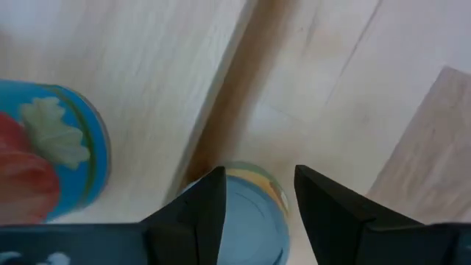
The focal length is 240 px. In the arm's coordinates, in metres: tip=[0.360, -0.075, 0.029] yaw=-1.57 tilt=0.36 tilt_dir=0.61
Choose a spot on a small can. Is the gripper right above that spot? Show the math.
Small can: at (54, 142)
Where the gripper would land: (267, 162)
Error right in the picture ≈ -0.073 m
Error up in the picture ≈ 0.017 m
Picture right, in the arm's axes = (cos(yaw), sin(yaw)) = (cos(-1.57), sin(-1.57)) = (0.001, -1.000)
Picture up, in the arm's axes = (-sin(yaw), cos(yaw)) = (1.000, 0.001)
Move = error right × picture right + error up × picture up = -0.073 × (0.001, -1.000) + 0.017 × (1.000, 0.001) = (0.017, 0.073) m
New position = tip + move = (0.360, -0.075) + (0.017, 0.073) = (0.377, -0.002) m
Distance to move = √(0.017² + 0.073²) = 0.075 m
Lined up (within 0.02 m)? 0.075 ≥ 0.02, so no
